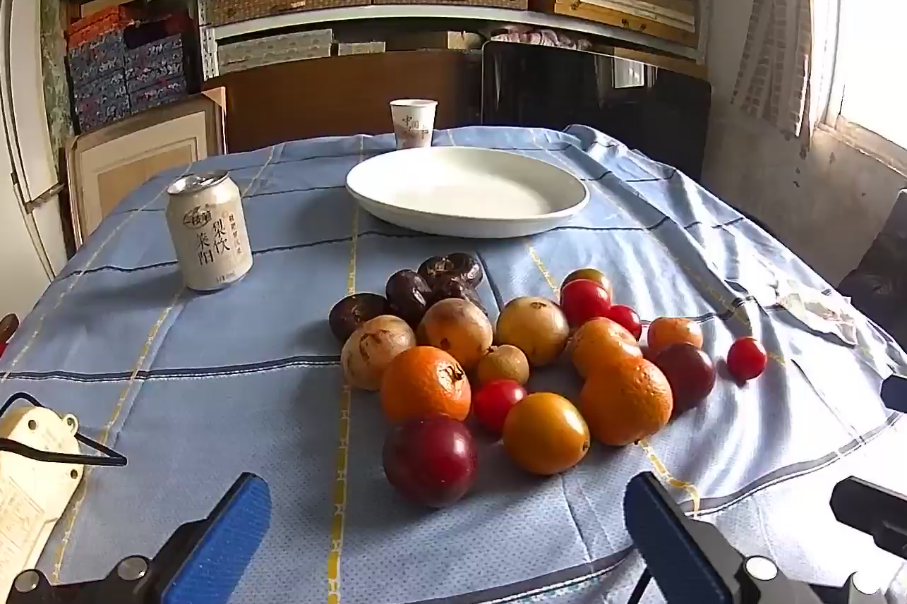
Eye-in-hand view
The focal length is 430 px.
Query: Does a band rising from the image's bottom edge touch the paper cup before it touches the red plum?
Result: No
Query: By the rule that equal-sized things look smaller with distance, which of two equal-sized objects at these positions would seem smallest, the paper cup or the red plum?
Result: The paper cup
